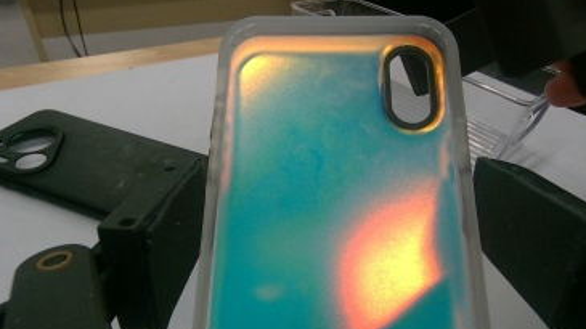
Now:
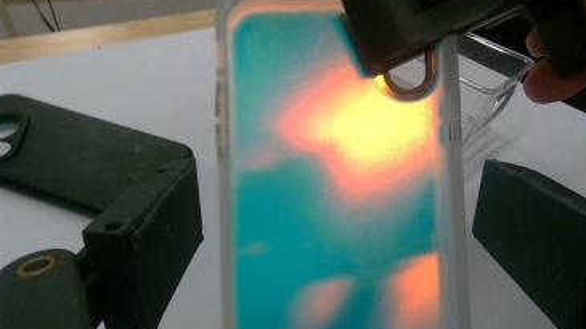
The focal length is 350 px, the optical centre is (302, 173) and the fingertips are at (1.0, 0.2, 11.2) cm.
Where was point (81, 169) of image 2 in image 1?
[113, 180]
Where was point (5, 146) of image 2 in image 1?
[41, 158]
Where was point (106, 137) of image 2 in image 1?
[138, 150]
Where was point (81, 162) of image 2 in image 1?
[113, 174]
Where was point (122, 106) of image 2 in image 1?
[153, 122]
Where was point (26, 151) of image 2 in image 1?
[60, 163]
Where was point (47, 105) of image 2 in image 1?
[82, 119]
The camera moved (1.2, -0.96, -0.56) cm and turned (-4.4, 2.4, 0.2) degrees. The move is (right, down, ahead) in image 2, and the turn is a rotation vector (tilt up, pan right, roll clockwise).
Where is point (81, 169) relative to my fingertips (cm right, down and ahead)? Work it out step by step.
In image 1: (113, 180)
Lens distortion: small
With the camera's turn undone = (113, 180) rotated by (4.4, -2.4, -0.2) degrees = (93, 154)
Parallax in y = 154 - 169 = -15 px
Pixels from centre = 154 - 173 = -19 px
Depth = (focal length × move down - pixels from centre × move ahead) / parallax = (350 × (-0.96) - (-19) × (-0.56)) / (-15) = (-336 - 10.64) / (-15) = -346.64 / (-15) = 23.1 cm
Right of the camera = (x - centre x) × depth / focal length = (81 - 302) × 23.1 / 350 = -14.6 cm
Down from the camera = (y - centre y) × depth / focal length = (169 - 173) × 23.1 / 350 = -0.3 cm
From the fingertips = (right, down, depth) - fingertips = (-14.6, -0.3, 23.1) - (1.0, 0.2, 11.2) = (-15.6, -0.5, 11.9) cm
Would closing now pinch that exact spot? no
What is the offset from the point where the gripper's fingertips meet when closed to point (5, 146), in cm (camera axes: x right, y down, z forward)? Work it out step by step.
In image 1: (41, 158)
Lens distortion: small
With the camera's turn undone = (41, 158) rotated by (4.4, -2.4, -0.2) degrees = (16, 131)
Parallax in y = 131 - 146 = -15 px
Pixels from centre = 131 - 173 = -42 px
Depth = (focal length × move down - pixels from centre × move ahead) / parallax = (350 × (-0.96) - (-42) × (-0.56)) / (-15) = (-336 - 23.52) / (-15) = -359.52 / (-15) = 24.0 cm
Right of the camera ≈ -20.6 cm
Down from the camera ≈ -1.9 cm
From the fingertips = (right, down, depth) - fingertips = (-20.6, -1.9, 24.0) - (1.0, 0.2, 11.2) = (-21.6, -2.1, 12.8) cm
Would closing now pinch that exact spot? no
